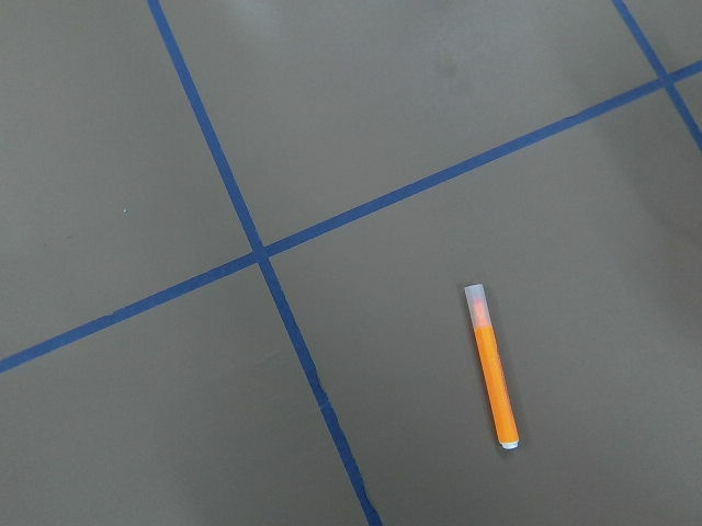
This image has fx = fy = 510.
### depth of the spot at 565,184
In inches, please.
18 inches

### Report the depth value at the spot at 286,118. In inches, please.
18 inches

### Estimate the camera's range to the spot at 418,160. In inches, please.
18 inches

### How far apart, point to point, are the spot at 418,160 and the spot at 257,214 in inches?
6 inches

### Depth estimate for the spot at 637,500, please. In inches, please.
16 inches

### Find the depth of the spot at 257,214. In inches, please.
17 inches

